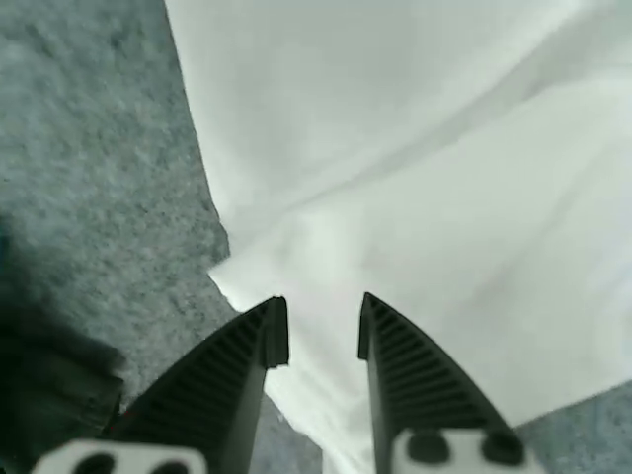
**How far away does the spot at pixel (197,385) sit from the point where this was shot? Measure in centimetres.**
About 9.3 centimeters.

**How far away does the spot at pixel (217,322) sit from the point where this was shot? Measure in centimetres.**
About 18.8 centimeters.

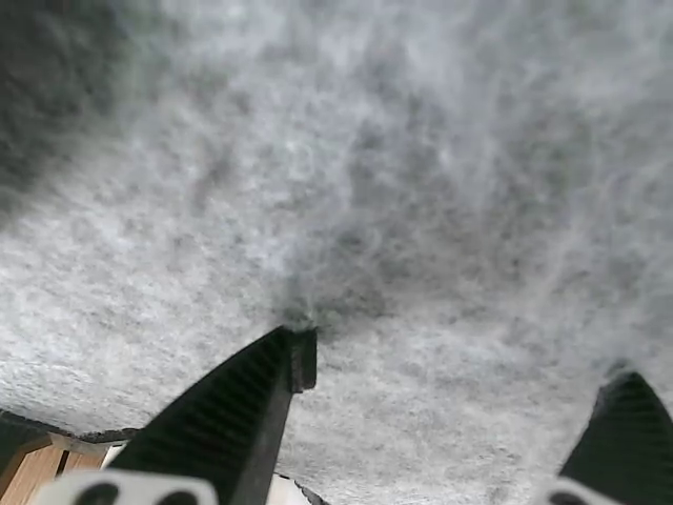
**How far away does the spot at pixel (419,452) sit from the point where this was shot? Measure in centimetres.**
About 17.5 centimeters.

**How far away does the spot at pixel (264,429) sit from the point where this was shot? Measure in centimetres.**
About 9.4 centimeters.

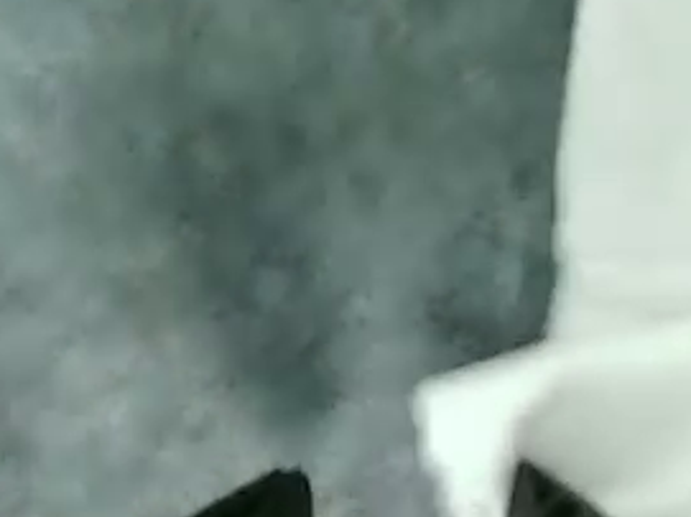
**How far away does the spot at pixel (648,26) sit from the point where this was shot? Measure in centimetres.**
About 13.7 centimeters.

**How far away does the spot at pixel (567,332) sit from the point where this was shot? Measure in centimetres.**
About 15.0 centimeters.

